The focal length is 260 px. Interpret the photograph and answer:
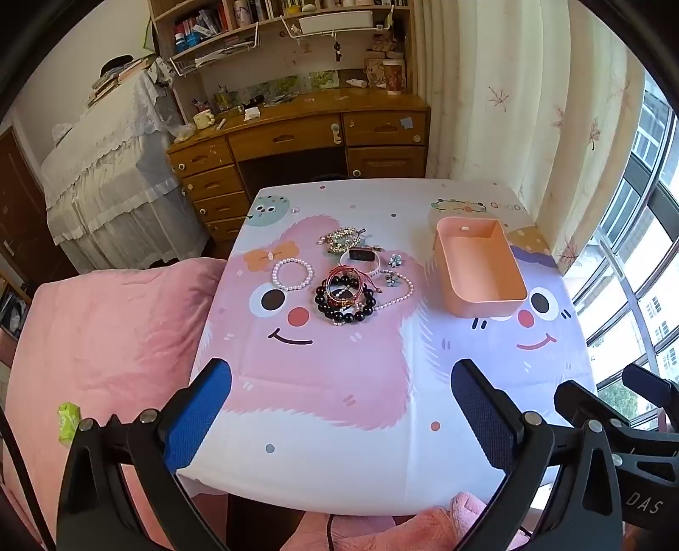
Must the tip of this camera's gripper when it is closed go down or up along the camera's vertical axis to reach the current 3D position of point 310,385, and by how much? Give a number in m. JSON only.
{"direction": "down", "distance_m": 0.097}

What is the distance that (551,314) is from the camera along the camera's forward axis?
0.334 metres

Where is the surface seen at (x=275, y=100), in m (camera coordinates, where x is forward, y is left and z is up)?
(1.009, 0.306, 0.916)

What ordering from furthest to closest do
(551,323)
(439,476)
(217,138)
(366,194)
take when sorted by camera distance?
1. (217,138)
2. (366,194)
3. (551,323)
4. (439,476)

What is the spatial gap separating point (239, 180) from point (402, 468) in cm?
123.4

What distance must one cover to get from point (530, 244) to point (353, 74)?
4.207 feet

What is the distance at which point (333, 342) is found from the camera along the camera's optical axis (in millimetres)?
368

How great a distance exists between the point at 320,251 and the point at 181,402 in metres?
0.415

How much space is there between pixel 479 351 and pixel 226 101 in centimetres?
164.2

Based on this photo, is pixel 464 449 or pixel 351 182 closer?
pixel 464 449

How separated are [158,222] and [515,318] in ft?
5.031

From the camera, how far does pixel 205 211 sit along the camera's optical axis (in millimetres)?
1233

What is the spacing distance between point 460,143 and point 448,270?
18.69 inches

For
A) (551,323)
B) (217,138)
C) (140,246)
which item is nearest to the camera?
(551,323)

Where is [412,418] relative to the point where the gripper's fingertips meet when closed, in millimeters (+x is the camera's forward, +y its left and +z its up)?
(160, -93, -131)

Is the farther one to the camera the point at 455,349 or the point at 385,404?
the point at 455,349

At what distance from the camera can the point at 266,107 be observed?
98.2 centimetres

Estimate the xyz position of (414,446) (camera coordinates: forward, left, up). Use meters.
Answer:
(0.269, -0.093, -0.195)

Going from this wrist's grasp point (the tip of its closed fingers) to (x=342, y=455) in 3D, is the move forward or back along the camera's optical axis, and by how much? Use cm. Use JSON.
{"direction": "forward", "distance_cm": 14.4}

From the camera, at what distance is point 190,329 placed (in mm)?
599

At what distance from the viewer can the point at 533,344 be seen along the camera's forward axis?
12.32 inches

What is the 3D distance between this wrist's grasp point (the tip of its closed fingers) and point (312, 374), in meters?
0.230

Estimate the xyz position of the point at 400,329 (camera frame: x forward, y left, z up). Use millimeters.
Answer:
(365, -90, -60)

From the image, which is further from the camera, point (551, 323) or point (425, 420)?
point (551, 323)

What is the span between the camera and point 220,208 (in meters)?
1.225

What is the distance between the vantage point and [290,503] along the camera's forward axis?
24.0 centimetres

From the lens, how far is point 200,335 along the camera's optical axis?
612mm
